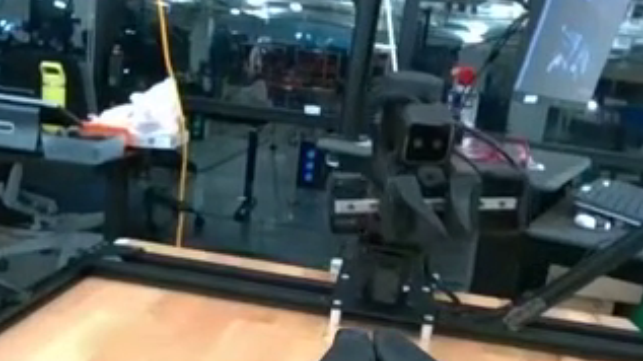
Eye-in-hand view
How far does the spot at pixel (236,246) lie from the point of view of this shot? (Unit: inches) 127.5 in
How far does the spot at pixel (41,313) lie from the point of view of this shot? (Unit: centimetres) 66.3 cm
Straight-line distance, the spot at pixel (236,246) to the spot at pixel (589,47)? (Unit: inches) 87.5 in
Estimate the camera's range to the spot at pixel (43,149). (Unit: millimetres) 1935 mm
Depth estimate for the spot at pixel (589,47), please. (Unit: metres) 1.314 m
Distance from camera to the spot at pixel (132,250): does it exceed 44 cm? Yes
